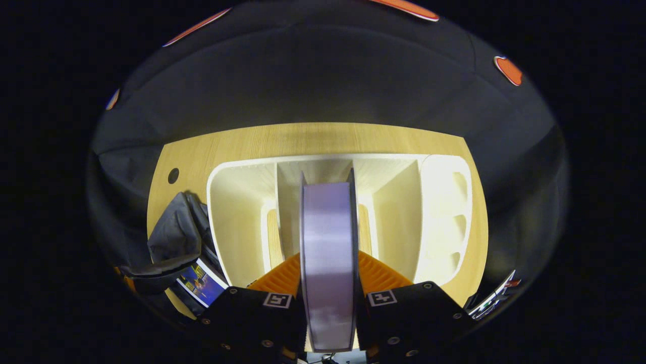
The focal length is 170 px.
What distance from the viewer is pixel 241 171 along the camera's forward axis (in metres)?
0.169

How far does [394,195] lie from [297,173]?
0.154 metres

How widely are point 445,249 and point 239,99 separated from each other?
0.468m

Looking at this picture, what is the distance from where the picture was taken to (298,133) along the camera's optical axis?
0.391m

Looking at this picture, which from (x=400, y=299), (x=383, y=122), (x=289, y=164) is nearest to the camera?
(x=400, y=299)

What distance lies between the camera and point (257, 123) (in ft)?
1.208

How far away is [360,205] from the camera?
0.338 metres

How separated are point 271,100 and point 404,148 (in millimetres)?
359

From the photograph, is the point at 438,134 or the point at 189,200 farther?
the point at 438,134

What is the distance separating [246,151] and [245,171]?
0.802 feet

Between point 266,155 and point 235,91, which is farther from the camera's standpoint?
point 266,155

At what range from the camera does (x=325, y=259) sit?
107mm

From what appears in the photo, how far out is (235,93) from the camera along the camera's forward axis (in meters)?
0.228

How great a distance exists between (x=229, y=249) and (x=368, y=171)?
0.742 ft

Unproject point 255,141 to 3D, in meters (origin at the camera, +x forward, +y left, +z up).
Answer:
(0.381, 0.180, 0.133)

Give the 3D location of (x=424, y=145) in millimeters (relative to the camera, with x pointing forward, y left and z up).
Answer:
(401, -299, 138)

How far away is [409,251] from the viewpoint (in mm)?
184

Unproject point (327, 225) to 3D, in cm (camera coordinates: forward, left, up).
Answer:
(12.0, -0.2, -3.4)

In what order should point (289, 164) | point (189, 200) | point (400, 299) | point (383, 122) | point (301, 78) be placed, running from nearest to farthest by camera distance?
point (400, 299) < point (289, 164) < point (301, 78) < point (189, 200) < point (383, 122)

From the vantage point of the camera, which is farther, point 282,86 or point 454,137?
point 454,137

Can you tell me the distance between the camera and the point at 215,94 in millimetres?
209

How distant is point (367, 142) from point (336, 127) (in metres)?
0.093

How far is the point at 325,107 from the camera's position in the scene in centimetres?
32.7
